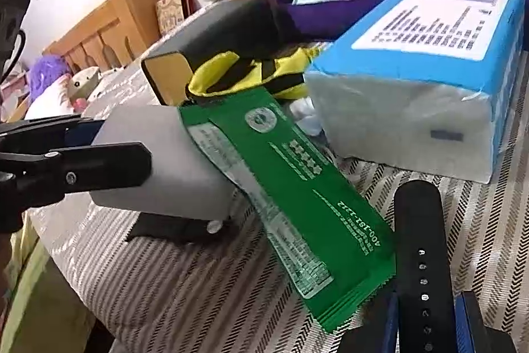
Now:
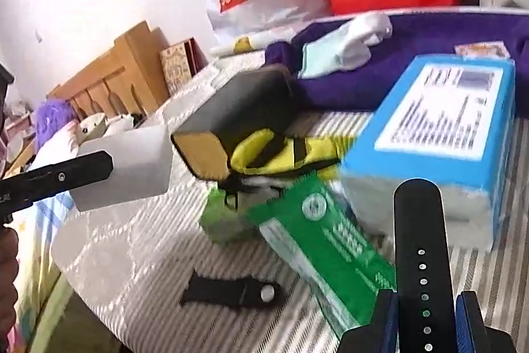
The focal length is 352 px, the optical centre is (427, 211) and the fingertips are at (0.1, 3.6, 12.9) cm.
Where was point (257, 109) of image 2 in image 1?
[237, 33]
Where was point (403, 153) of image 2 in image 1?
[386, 50]
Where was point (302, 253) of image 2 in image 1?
[245, 165]
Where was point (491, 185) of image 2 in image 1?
[493, 92]
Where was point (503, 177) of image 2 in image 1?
[507, 101]
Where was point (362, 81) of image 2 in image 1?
[355, 9]
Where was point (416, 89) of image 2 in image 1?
[409, 0]
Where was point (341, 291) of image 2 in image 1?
[296, 217]
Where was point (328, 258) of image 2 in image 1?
[279, 176]
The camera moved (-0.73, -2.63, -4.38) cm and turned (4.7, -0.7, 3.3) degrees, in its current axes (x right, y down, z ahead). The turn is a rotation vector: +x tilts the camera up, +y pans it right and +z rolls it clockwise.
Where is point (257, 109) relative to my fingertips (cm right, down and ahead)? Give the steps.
Match in image 1: (237, 33)
Lens distortion: too large to triangulate
Depth ≈ 29.6 cm
Right of the camera ≈ -16.1 cm
Down from the camera ≈ -9.7 cm
From the fingertips = (right, down, depth) - fingertips = (-16.1, -9.7, 29.6) - (0.1, 3.6, 12.9) = (-16.2, -13.3, 16.7) cm
Between the fingers? no
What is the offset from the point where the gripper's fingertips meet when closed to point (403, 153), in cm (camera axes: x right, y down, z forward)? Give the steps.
Match in image 1: (386, 50)
Lens distortion: too large to triangulate
Depth ≈ 20.0 cm
Right of the camera = (x - centre x) · depth / focal length = (403 - 427) · 20.0 / 352 = -1.4 cm
Down from the camera = (y - centre y) · depth / focal length = (153 - 211) · 20.0 / 352 = -3.3 cm
From the fingertips = (right, down, depth) - fingertips = (-1.4, -3.3, 20.0) - (0.1, 3.6, 12.9) = (-1.5, -6.9, 7.1) cm
Between the fingers? no
